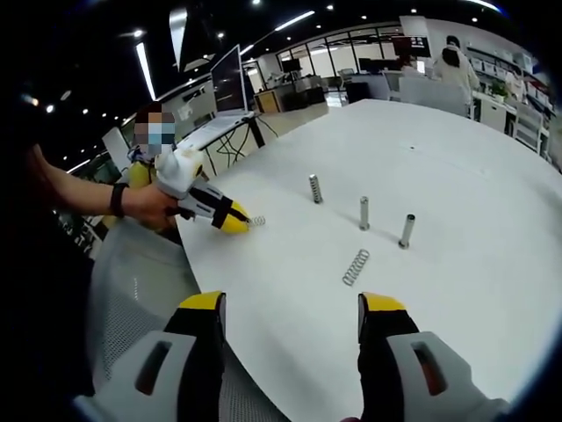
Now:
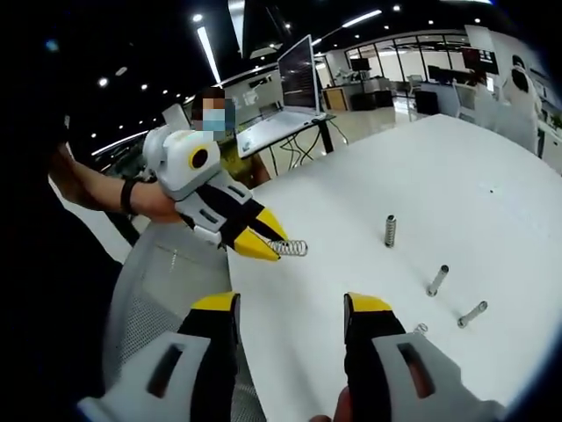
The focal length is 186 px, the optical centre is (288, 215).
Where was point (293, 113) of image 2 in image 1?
[225, 117]
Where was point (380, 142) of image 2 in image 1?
[306, 130]
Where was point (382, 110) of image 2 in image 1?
[314, 106]
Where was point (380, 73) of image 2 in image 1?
[311, 71]
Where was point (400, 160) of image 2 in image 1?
[324, 140]
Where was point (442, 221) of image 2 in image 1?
[364, 176]
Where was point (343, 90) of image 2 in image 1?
[275, 93]
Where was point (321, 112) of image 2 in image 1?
[250, 110]
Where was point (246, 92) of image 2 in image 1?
[180, 107]
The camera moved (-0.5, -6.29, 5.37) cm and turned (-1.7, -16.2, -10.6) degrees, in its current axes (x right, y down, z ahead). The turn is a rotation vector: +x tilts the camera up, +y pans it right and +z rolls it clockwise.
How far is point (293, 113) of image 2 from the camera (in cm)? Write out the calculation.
Match in image 1: (225, 117)
Lens distortion: too large to triangulate
Estimated depth ≈ 58.6 cm
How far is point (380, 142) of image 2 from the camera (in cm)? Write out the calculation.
Match in image 1: (306, 130)
Lens distortion: too large to triangulate
Estimated depth ≈ 55.7 cm
